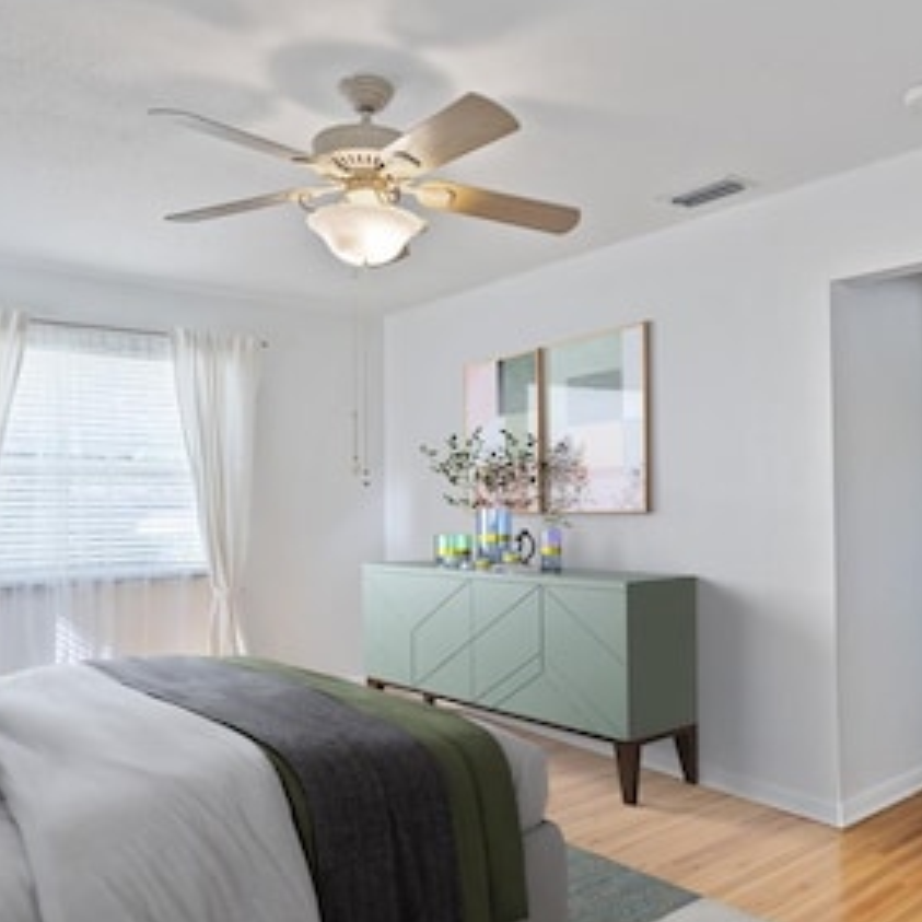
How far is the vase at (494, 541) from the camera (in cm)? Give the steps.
Edges: (495, 505), (493, 568)
True span ≈ 32.8 cm
Apparent span = √((495 - 493)² + (568 - 505)²) = 63 px
Focal length ≈ 900 px
Depth = focal length · true span / apparent span = 900 · 32.8 / 63 = 468.6 cm
